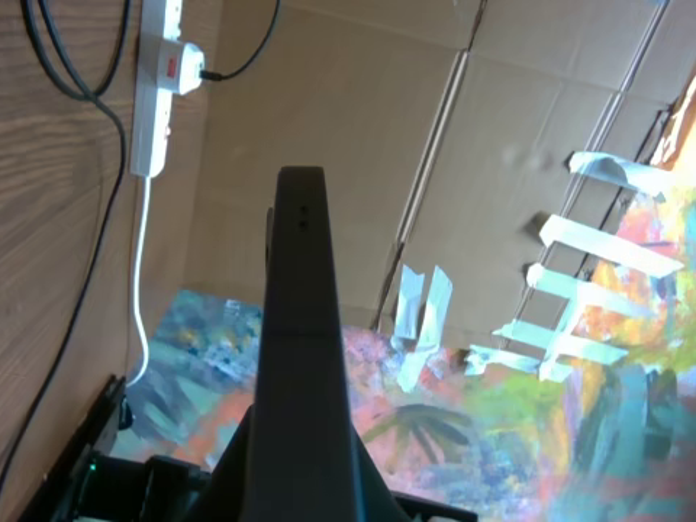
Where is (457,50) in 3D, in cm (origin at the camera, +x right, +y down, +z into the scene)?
(19.9, -38.8, 88.6)

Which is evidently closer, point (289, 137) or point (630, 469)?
point (289, 137)

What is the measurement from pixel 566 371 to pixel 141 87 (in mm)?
1125

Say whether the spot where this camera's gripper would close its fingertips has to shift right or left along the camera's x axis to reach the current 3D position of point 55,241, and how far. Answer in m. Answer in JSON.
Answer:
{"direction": "left", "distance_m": 0.233}

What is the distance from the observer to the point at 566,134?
3.162 feet

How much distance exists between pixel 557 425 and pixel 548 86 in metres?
0.84

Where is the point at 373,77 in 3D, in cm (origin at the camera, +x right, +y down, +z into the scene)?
(4.6, -34.4, 89.1)

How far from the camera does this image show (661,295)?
1.12 m

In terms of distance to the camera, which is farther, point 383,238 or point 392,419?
point 392,419

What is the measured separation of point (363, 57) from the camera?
875 mm

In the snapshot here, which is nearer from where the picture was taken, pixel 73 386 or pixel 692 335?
pixel 73 386

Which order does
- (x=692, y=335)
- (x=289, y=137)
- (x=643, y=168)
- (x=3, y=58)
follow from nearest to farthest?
(x=3, y=58)
(x=289, y=137)
(x=643, y=168)
(x=692, y=335)

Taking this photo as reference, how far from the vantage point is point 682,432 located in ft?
4.23

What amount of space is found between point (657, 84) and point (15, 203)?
3.521 feet

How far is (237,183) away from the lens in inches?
37.27

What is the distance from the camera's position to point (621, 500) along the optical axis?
1384mm

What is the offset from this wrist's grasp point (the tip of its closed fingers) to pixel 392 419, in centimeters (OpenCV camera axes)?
(12.0, 37.1, 112.0)

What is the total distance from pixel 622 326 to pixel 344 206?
0.72 metres

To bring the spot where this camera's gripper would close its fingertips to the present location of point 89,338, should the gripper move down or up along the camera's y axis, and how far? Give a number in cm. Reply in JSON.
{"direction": "down", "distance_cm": 5.2}

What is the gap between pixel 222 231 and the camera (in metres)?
0.98

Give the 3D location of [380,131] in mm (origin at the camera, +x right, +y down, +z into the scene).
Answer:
(62, -253, 930)

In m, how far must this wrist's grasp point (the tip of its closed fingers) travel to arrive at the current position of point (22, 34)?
0.31

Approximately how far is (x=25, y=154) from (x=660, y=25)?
1.05m

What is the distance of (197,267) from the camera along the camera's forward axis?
1.01 meters

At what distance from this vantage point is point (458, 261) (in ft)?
3.45

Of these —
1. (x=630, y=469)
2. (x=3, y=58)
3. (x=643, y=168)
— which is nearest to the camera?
(x=3, y=58)

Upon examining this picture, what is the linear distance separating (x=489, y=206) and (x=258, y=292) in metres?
0.53
